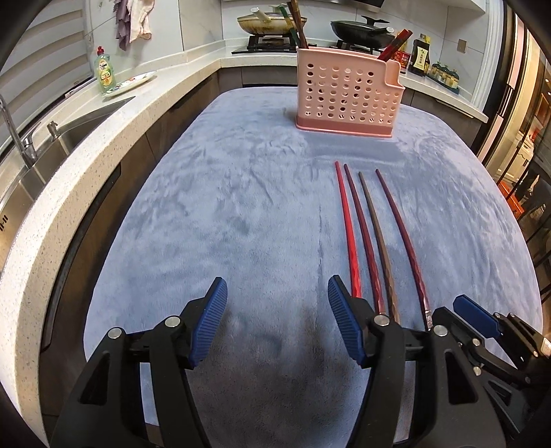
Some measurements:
Query: For this image, is the point at <273, 90> less than 210 millimetres away from the camera?
Result: no
Query: For this image, is the point at <360, 119> less than 200 millimetres away from the camera?
Result: no
Query: For this image, is the point at <323, 171> less than 400 millimetres away from the camera?
Result: yes
